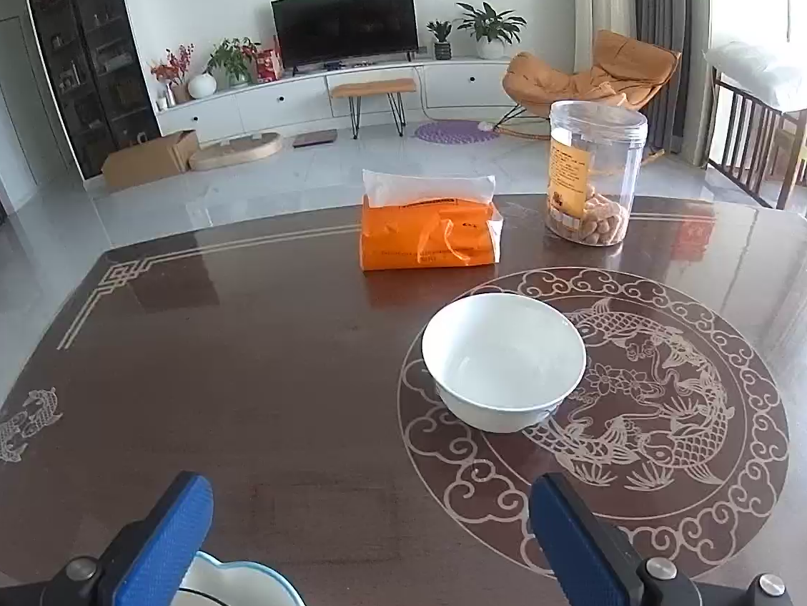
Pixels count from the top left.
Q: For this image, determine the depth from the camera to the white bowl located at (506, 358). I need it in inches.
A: 12.7 in
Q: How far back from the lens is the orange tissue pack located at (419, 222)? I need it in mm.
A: 429 mm
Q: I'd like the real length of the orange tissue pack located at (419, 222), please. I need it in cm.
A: 14.5 cm
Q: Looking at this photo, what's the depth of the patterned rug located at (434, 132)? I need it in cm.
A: 229.0 cm
